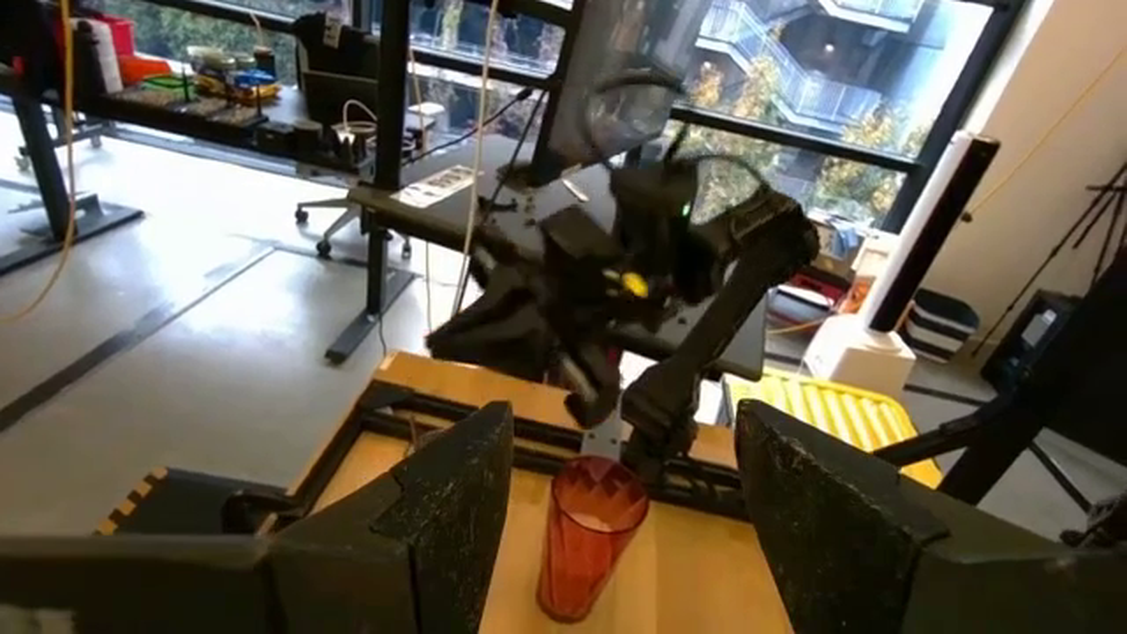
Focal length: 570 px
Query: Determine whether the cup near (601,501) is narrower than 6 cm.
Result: no
